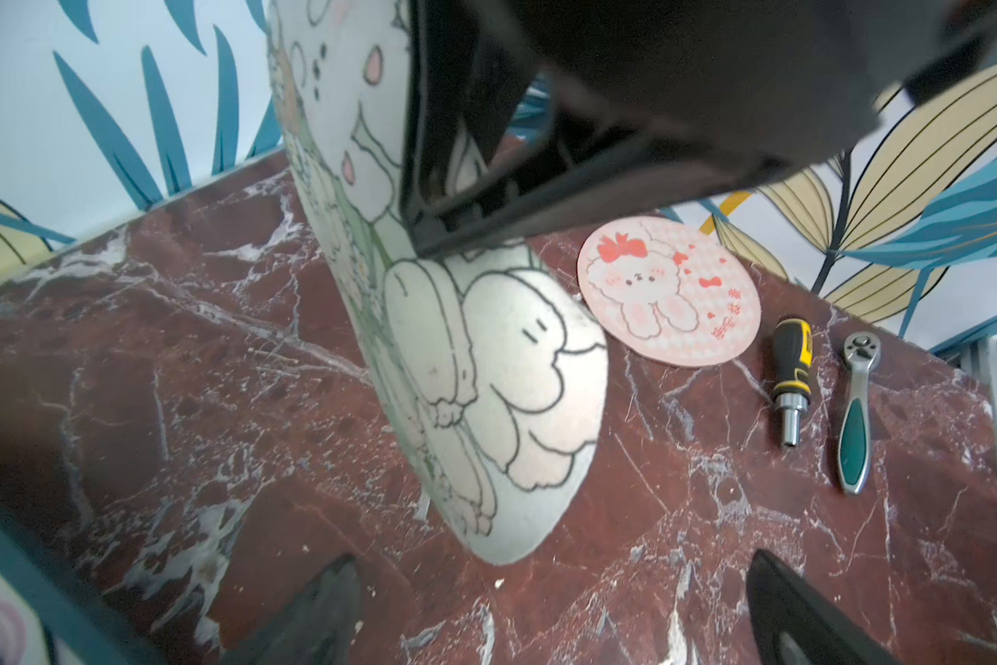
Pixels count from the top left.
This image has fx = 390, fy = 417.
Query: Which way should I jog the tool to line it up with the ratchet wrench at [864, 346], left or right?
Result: right
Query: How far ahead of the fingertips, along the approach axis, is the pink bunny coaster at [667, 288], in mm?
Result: 295 mm
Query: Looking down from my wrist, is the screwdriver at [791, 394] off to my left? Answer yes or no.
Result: no
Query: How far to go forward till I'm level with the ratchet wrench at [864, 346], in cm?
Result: 24.6 cm
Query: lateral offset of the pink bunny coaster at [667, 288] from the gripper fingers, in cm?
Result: right by 11.1 cm
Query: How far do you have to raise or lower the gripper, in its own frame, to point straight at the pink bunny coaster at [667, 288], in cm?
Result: down by 3.5 cm
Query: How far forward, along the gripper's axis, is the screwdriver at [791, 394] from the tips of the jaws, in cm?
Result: 19.3 cm
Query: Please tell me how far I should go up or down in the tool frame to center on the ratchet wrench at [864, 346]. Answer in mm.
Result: down by 69 mm
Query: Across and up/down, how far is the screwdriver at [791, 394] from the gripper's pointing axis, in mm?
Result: right by 187 mm and down by 82 mm
